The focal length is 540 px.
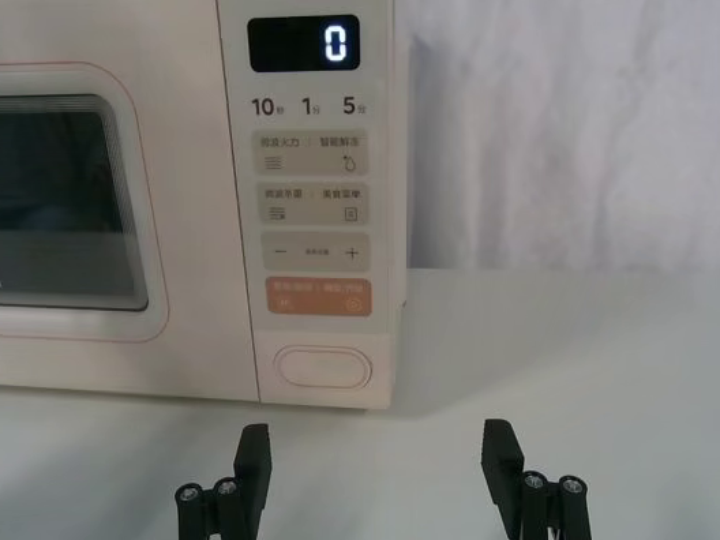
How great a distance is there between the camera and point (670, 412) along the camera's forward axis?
34.0cm

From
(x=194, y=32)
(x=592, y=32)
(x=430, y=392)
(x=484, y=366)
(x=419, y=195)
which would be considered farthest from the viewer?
(x=419, y=195)

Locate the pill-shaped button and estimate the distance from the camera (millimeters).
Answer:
(322, 368), 316 millimeters

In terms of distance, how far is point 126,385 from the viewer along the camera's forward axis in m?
0.340

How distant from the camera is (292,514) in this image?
271 mm

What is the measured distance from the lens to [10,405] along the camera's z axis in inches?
13.79

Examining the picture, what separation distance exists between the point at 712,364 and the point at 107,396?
1.387 feet

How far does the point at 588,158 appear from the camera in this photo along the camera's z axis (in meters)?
0.577

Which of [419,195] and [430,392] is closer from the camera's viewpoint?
[430,392]

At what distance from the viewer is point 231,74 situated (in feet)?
0.835

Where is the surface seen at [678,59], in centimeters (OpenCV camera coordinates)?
(31.6, -20.9, 53.0)

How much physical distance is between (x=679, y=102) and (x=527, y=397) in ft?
1.260

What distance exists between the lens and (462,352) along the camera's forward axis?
1.330 feet

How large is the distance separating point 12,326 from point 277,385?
172 mm

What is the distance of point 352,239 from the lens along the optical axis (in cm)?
28.1

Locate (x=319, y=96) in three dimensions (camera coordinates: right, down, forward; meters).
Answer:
(-0.019, -0.083, 0.254)

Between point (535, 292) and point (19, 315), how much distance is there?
407 mm

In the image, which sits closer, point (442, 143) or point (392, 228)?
point (392, 228)
